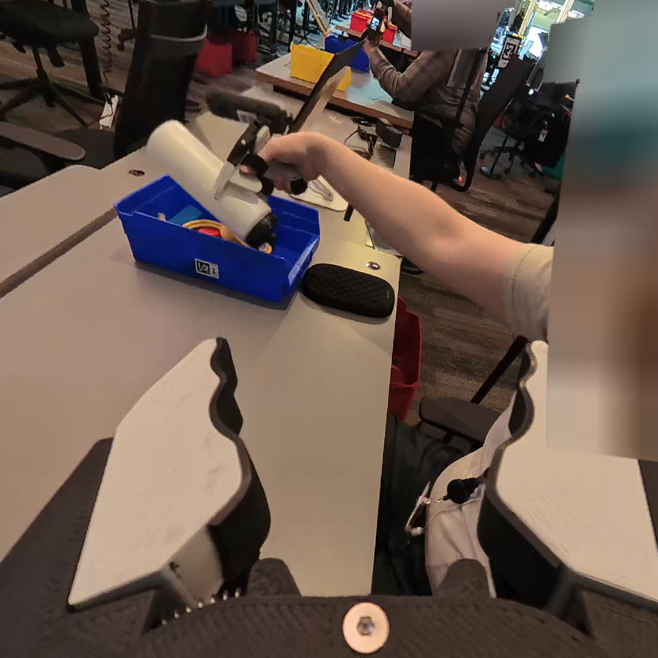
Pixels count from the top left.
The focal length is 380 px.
camera range gap the surface at (112, 367) over the surface at (137, 523) - 19.2 inches
the grey table at (69, 349) camera distance - 22.4 inches
the white bottle at (203, 178) camera depth - 25.0 inches
nearer of the surface at (600, 504) and the blue bin at (227, 257) - the surface at (600, 504)
closer to camera (the surface at (415, 274) vs the surface at (551, 144)) - the surface at (415, 274)
